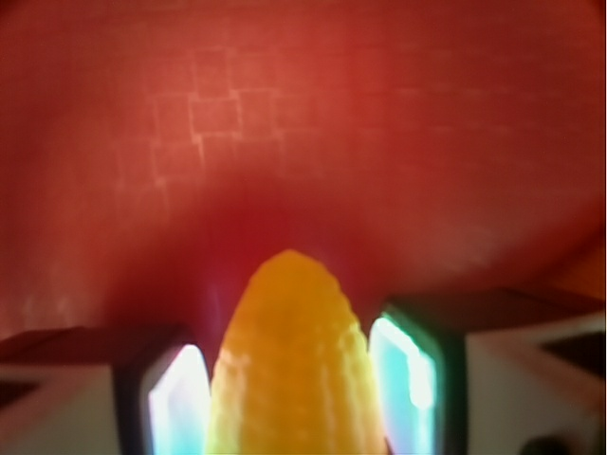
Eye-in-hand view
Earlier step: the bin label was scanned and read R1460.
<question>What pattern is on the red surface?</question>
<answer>It has a woven, grid-like pattern of small rectangles.</answer>
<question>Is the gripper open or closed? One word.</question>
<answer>Open</answer>
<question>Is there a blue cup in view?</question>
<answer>No, there isn't one.</answer>
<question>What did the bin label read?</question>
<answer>It read R1460.</answer>
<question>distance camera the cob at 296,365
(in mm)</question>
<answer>60</answer>
